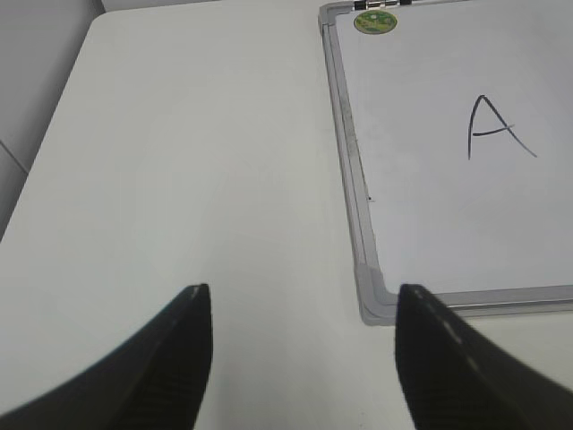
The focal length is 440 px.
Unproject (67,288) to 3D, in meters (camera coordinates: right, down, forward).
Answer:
(-0.189, 0.076, 0.383)

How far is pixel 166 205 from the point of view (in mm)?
430

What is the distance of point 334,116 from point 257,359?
27.1 centimetres

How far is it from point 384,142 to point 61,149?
35.1 centimetres

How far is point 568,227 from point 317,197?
0.214m

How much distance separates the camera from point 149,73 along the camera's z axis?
22.13 inches

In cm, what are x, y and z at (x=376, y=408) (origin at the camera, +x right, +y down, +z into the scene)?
(6.2, 14.4, 30.6)

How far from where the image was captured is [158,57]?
1.910 ft

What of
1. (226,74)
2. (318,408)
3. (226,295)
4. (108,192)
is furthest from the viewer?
(226,74)

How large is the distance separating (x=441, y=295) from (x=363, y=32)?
1.195ft

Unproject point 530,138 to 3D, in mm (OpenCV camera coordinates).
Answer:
(239, -61, 436)

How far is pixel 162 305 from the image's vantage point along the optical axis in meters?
0.366

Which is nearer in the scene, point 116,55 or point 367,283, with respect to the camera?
point 367,283

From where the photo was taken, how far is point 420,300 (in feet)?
0.353

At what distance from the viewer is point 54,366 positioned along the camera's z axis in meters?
0.343

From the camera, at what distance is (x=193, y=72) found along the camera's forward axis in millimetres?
557

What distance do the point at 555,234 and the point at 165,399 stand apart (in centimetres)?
37.6

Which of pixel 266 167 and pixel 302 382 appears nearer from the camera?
pixel 302 382

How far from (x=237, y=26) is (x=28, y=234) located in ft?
1.232

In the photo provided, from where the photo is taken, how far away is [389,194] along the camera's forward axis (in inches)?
16.13

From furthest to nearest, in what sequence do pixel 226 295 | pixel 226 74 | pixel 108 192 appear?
1. pixel 226 74
2. pixel 108 192
3. pixel 226 295

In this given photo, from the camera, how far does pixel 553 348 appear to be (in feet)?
1.054

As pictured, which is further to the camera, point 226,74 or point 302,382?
point 226,74
